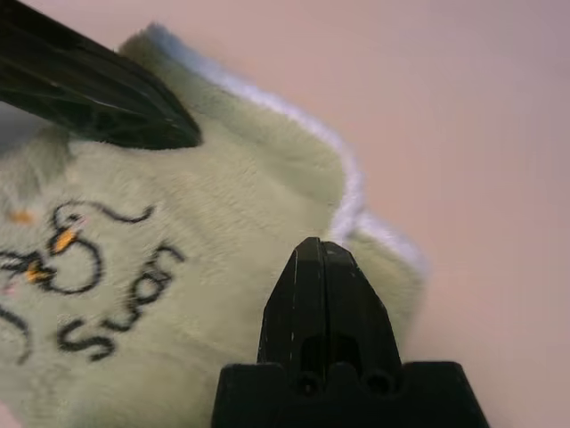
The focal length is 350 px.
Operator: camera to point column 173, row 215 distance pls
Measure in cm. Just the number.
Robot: 13.9
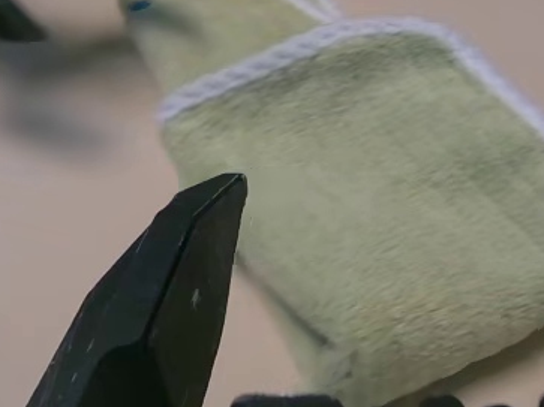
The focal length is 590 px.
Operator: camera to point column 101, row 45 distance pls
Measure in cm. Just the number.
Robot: 33.1
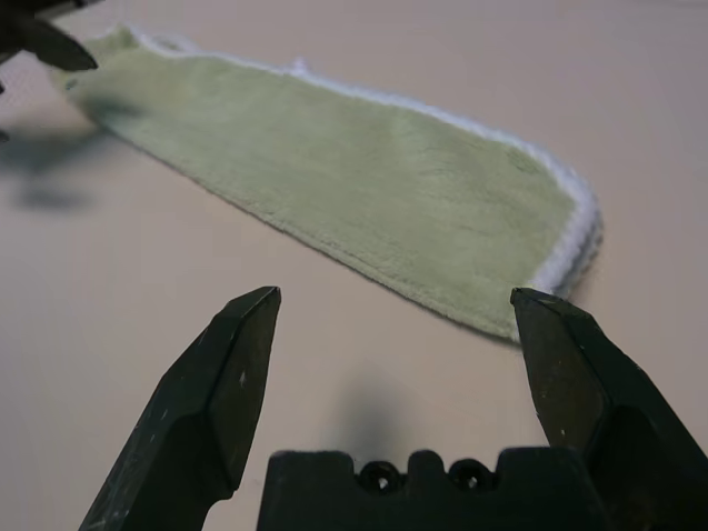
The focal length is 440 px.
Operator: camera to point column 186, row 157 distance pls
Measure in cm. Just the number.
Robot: 29.3
